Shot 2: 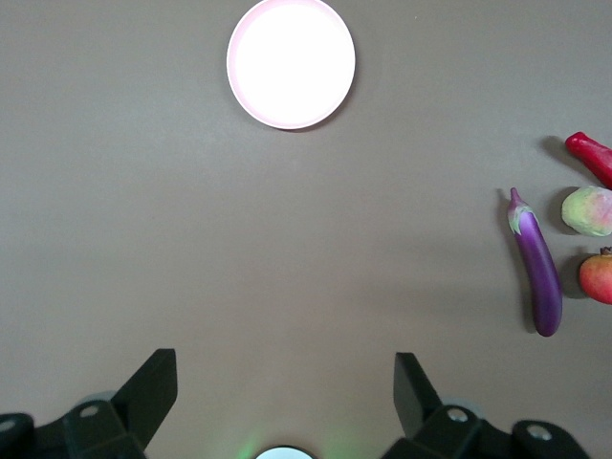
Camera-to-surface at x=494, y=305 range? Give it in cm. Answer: 62.5 cm
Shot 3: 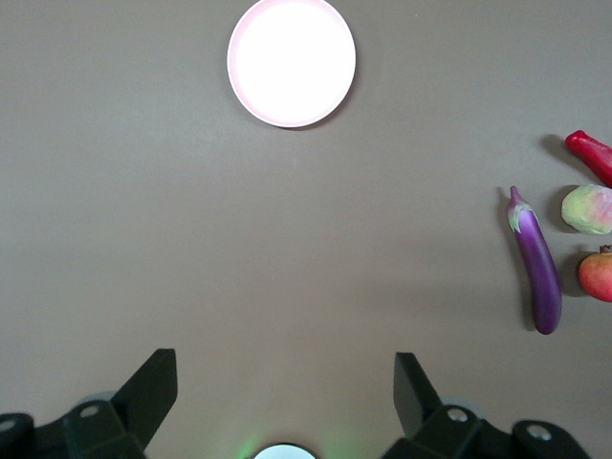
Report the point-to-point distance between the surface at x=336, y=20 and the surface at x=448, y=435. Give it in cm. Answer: 59.5 cm
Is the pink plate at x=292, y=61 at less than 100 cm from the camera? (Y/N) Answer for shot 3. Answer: Y
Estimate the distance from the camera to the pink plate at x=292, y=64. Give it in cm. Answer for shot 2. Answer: 58.3 cm
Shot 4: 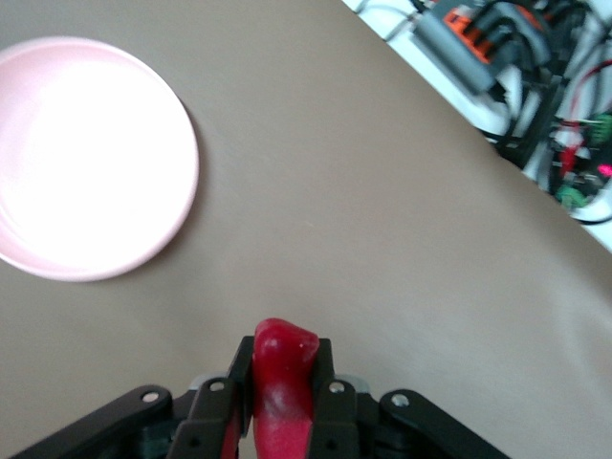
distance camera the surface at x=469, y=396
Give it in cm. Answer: 37.4 cm
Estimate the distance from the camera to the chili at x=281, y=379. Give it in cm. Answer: 12.8 cm
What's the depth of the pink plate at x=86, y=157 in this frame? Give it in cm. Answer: 32.3 cm
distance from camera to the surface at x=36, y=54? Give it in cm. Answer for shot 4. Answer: 30.4 cm
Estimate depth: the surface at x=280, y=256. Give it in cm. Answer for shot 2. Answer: 63.8 cm
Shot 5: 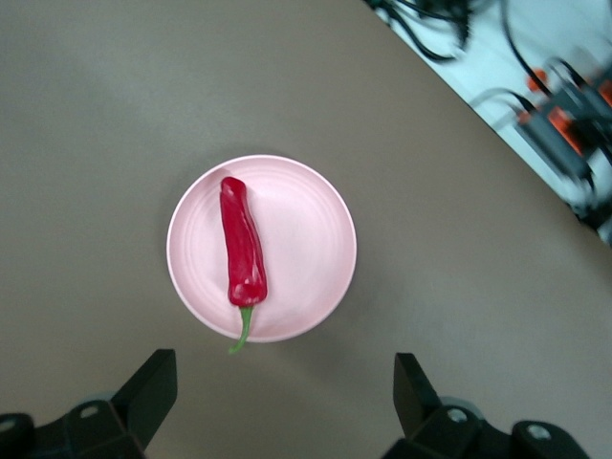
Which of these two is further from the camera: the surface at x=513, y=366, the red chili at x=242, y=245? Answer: the surface at x=513, y=366
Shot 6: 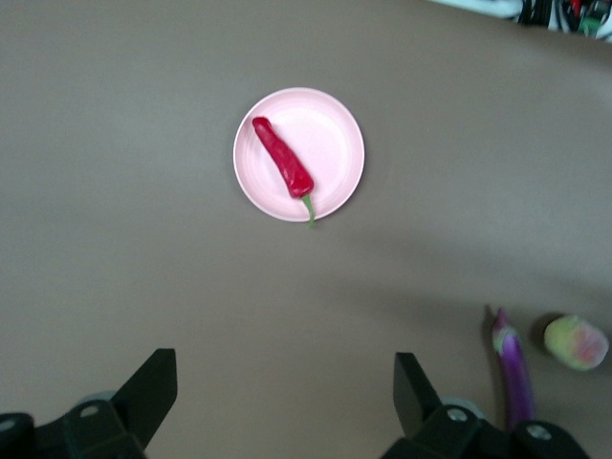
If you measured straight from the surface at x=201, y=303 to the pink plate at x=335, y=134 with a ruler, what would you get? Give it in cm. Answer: 35.1 cm
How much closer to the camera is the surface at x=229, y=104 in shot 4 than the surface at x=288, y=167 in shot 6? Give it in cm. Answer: 20.3 cm
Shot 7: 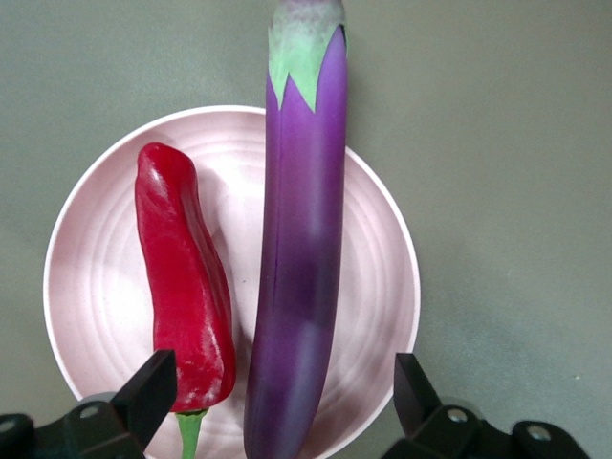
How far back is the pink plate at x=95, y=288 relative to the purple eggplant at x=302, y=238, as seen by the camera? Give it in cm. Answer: 5.1 cm
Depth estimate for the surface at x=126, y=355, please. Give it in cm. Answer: 21.5 cm
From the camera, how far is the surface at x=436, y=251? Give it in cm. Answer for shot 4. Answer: 36.8 cm
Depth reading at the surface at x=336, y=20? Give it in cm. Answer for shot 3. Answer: 55.7 cm
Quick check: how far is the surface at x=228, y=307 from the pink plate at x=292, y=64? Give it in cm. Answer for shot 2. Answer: 42.2 cm
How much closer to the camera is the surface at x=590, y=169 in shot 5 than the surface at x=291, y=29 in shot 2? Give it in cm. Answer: 14.2 cm
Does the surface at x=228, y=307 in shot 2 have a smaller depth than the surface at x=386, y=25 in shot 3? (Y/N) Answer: N
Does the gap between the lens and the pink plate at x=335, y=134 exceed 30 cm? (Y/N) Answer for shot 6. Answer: Y
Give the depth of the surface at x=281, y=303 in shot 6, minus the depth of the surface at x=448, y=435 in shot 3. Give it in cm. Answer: 51.6 cm
